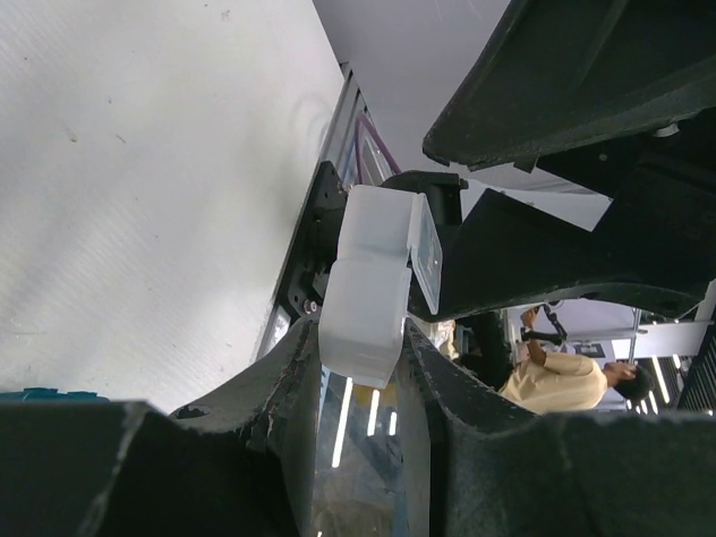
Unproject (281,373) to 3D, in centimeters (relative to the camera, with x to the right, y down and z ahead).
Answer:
(-1.6, 2.2, 9.2)

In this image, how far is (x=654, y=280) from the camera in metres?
0.180

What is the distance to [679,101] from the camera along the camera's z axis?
0.100 m

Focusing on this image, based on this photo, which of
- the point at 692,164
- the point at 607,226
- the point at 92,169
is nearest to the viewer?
the point at 692,164

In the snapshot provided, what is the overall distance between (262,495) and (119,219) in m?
0.222

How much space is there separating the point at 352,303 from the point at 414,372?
0.108 feet

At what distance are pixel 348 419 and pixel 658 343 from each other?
12.532 ft

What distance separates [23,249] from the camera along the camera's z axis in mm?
193

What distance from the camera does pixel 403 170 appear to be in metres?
0.768

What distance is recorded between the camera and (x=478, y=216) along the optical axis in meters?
0.198

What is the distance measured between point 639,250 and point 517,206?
54mm

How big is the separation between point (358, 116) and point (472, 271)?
1.690ft

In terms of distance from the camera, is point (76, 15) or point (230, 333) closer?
point (76, 15)

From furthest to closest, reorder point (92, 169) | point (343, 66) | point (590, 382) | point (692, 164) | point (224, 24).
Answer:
point (590, 382) > point (343, 66) > point (224, 24) > point (92, 169) > point (692, 164)

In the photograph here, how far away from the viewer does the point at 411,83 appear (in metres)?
0.642

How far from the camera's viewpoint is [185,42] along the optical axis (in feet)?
1.010

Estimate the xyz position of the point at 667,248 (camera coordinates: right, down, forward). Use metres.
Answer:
(0.128, -0.008, 0.181)

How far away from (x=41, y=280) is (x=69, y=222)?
1.26 inches

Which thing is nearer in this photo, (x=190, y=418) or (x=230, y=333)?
(x=190, y=418)

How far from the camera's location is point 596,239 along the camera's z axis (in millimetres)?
190

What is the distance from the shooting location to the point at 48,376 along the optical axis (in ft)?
0.643

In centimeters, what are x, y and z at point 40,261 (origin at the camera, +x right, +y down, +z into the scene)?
(-14.4, -0.3, 19.9)

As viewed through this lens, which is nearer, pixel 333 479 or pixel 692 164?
pixel 692 164
